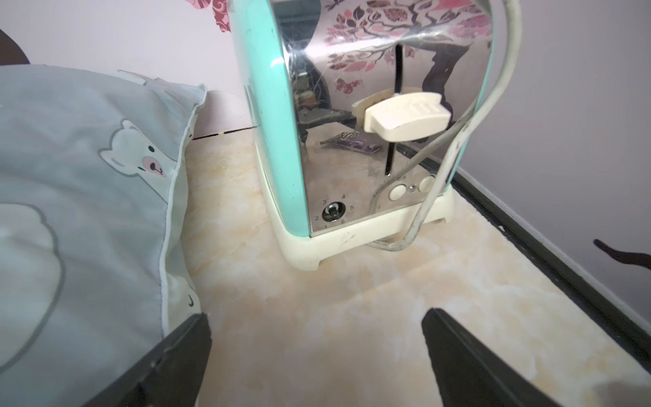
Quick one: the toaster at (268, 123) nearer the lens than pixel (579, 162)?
Yes
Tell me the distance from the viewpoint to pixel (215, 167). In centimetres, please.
35.1 cm
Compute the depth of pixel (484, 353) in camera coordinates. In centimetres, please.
6.8 cm
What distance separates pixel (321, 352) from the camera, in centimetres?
17.2 cm
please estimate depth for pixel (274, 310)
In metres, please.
0.195 m
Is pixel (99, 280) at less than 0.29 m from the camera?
Yes
